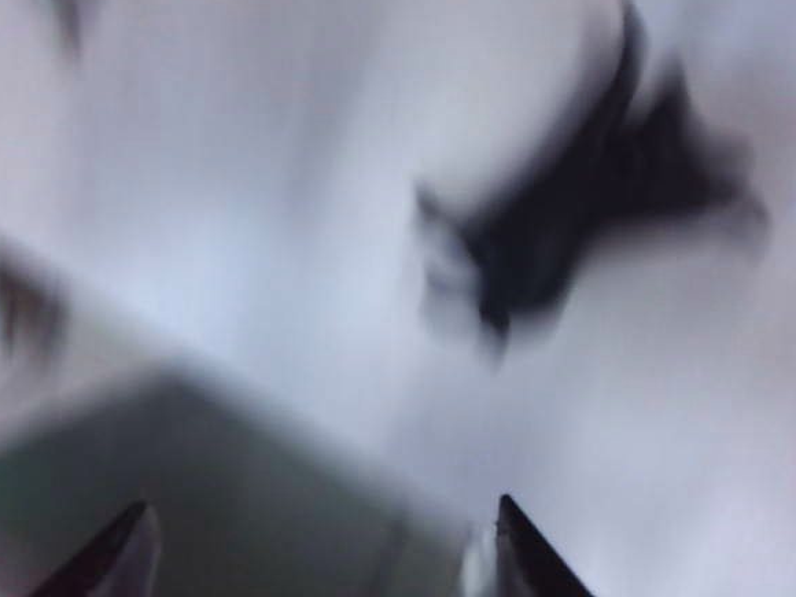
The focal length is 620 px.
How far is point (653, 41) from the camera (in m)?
0.11
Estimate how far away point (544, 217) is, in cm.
12.8
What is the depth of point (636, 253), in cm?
12.4
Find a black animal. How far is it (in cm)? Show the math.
Pixel: (625, 168)
Edges: (455, 232), (687, 99)
Apparent size = sqrt((687 - 455)^2 + (232 - 99)^2) = 267 px
Actual size ≈ 5.1 cm
Depth = focal length * actual size / apparent size = 620 * 5.1 / 267 = 11.8 cm
